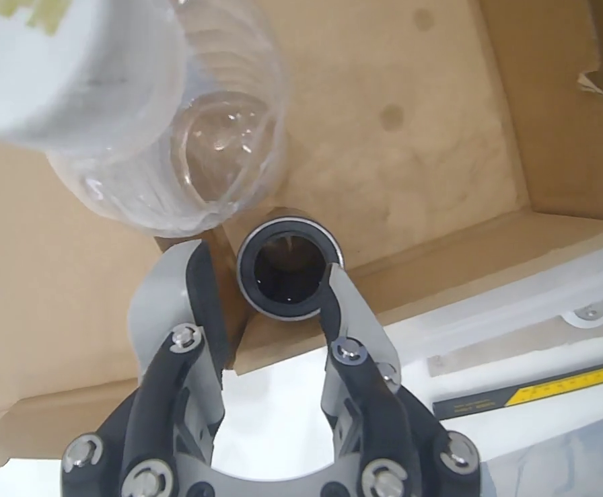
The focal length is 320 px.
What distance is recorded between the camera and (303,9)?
0.196 m

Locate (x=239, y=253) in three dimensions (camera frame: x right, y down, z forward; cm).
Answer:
(-2.9, 0.2, 14.9)

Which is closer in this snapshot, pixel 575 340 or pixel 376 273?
pixel 376 273

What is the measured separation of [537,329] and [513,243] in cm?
10.2

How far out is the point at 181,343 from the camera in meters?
0.088

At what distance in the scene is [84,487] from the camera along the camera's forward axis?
0.187ft

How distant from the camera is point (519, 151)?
21.4 centimetres

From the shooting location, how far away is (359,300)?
115mm

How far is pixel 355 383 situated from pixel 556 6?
196 mm

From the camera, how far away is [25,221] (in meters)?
0.168

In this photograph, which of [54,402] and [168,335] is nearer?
[168,335]

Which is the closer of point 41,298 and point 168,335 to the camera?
point 168,335

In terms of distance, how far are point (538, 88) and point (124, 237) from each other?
0.763 ft

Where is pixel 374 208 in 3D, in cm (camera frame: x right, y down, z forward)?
(4.7, -2.6, 21.9)

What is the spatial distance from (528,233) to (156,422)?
203 millimetres

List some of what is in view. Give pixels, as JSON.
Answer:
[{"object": "black metal ring", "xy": [283, 294]}, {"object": "clear plastic bottle", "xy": [208, 130]}]

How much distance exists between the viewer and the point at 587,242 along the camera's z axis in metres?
0.154

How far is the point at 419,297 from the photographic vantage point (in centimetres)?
15.8
